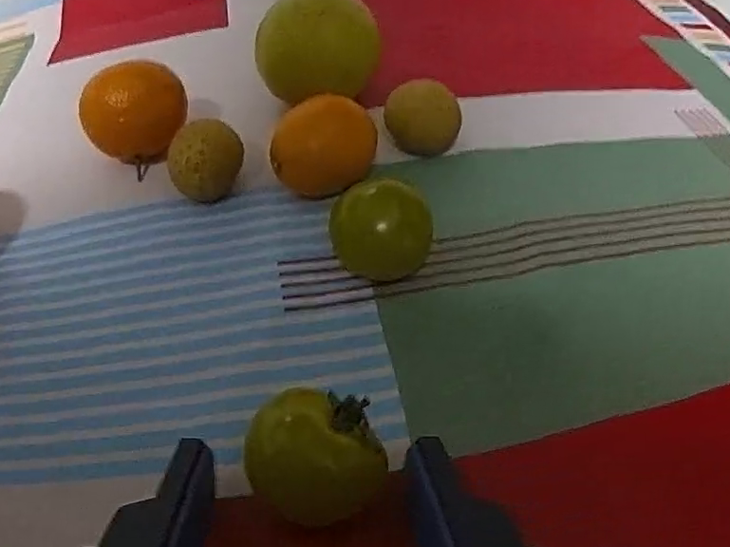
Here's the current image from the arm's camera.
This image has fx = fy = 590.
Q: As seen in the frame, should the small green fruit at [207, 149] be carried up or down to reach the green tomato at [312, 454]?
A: down
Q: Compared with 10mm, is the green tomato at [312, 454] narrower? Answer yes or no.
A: no
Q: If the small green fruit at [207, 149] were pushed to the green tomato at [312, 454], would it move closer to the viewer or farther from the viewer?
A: closer
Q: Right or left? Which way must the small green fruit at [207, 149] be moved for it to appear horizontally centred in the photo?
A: right
